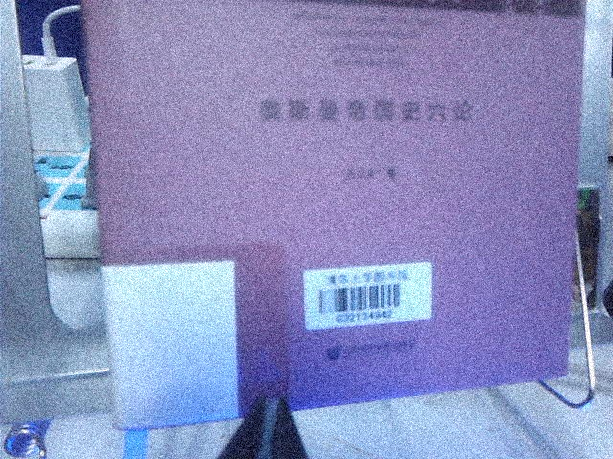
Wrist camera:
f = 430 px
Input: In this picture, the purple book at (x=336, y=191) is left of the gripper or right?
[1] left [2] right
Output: [2] right
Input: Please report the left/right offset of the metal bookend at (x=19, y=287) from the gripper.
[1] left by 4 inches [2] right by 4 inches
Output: [1] left by 4 inches
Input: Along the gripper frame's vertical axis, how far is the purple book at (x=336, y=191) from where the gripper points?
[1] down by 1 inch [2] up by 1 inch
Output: [2] up by 1 inch
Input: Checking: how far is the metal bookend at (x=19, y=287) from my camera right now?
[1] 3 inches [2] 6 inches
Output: [2] 6 inches
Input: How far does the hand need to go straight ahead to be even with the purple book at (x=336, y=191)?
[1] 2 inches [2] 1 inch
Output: [1] 2 inches
